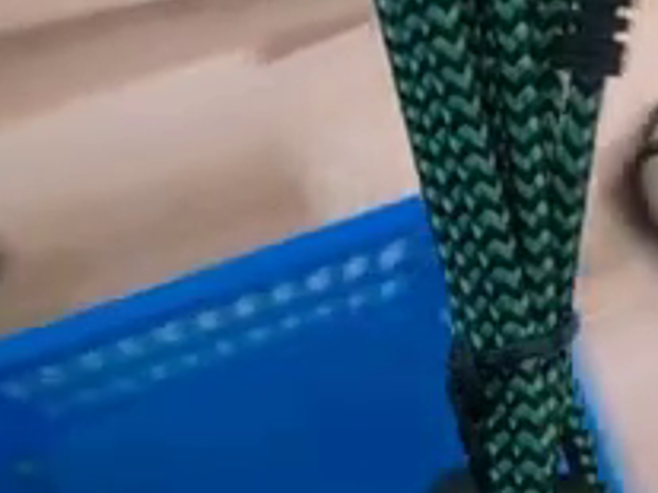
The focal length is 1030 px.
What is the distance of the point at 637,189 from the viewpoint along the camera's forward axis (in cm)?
23.6

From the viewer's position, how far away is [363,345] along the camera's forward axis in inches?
9.09

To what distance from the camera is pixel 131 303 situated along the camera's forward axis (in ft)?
0.58

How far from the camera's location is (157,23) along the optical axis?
243 millimetres

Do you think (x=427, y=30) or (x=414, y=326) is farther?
(x=414, y=326)

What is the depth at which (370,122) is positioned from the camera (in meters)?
0.24

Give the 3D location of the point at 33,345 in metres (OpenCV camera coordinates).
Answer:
(-0.049, 0.017, 0.178)

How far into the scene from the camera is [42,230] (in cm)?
23.7

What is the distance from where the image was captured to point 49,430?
0.22 m

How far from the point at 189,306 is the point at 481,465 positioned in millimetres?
94

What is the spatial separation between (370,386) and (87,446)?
63mm

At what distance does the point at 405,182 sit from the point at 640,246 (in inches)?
2.24

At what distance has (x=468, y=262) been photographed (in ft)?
0.30

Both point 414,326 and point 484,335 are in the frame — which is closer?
point 484,335

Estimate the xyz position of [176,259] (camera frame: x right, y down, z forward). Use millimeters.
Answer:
(-34, 3, 236)

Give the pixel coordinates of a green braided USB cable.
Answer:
[487, 246]
